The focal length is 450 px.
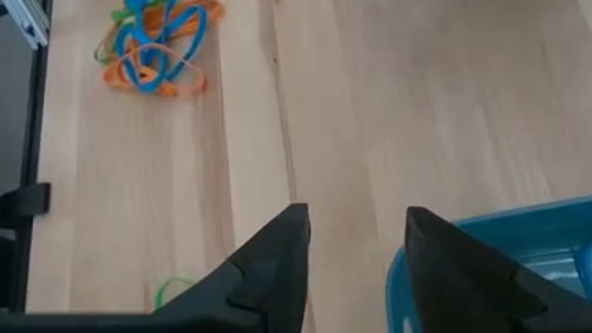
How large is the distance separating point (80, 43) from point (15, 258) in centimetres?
19.2

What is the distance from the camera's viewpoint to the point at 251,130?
0.31 meters

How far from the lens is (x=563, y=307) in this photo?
6.0 centimetres

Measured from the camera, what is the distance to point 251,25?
333mm

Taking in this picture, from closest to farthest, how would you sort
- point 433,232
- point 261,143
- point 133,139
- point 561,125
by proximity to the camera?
point 433,232 → point 561,125 → point 261,143 → point 133,139

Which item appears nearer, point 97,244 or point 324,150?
point 324,150

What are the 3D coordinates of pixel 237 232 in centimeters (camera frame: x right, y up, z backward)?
(-3.7, -4.2, -29.2)

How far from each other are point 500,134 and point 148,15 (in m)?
0.29

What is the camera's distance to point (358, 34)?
0.29 meters

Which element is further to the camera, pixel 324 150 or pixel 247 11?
pixel 247 11

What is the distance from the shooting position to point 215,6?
0.35m

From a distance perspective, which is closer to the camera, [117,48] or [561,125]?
[561,125]

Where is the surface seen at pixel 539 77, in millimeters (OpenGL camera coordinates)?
(137, 50, -239)

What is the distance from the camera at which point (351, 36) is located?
0.29 metres

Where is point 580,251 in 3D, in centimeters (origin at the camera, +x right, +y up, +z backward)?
(13.6, -4.1, -20.6)

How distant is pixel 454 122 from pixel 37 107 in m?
0.36

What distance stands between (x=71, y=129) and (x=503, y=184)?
0.34 metres

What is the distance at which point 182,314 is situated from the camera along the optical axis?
5.8 centimetres

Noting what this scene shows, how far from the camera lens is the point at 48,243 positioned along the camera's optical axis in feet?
1.17

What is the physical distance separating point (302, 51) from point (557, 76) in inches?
6.33

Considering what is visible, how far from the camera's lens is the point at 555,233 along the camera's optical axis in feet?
0.65

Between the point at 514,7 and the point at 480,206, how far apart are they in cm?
12.3

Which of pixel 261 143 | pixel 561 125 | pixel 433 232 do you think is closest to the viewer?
pixel 433 232
